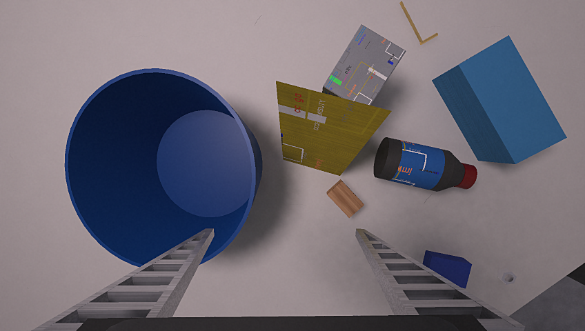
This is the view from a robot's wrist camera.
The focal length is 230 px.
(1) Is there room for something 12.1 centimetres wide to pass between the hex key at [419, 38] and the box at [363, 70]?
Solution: no
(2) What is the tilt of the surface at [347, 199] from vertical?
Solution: roughly 90 degrees
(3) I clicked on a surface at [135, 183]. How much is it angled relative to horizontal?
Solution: roughly 79 degrees
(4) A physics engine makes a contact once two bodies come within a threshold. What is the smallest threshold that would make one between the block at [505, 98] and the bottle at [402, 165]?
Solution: roughly 2.2 centimetres
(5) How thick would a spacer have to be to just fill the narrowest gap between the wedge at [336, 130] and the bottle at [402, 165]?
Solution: roughly 3.6 centimetres
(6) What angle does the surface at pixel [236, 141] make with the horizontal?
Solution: roughly 0 degrees
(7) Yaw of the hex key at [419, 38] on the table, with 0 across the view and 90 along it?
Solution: roughly 61 degrees
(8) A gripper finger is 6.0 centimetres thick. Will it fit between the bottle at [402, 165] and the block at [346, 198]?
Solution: no
